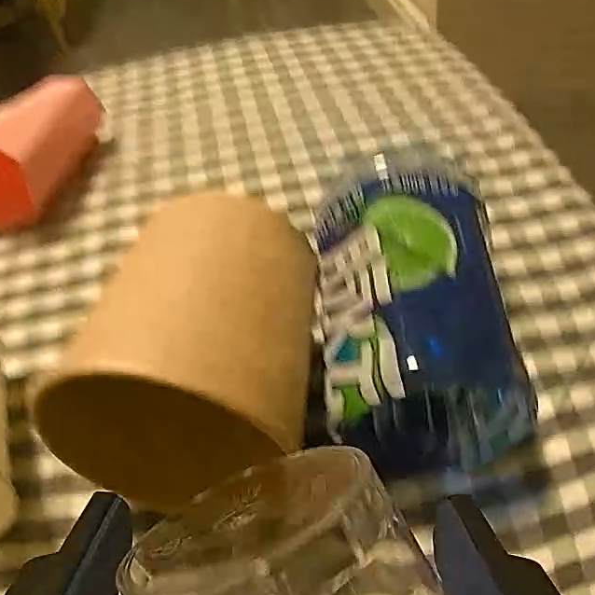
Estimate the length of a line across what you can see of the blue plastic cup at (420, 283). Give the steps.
True size ≈ 12.2 cm
Edge pixels: (410, 153), (436, 486)
Size in pixels = √((436 − 410)² + (486 − 153)²) = 334 px
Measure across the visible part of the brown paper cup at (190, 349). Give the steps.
True size ≈ 7.1 cm
Edge pixels: (103, 290), (303, 427)
Size in pixels = √((303 − 103)² + (427 − 290)²) = 242 px
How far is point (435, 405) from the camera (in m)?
0.165
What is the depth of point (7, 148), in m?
0.268
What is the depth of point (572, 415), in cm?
20.2
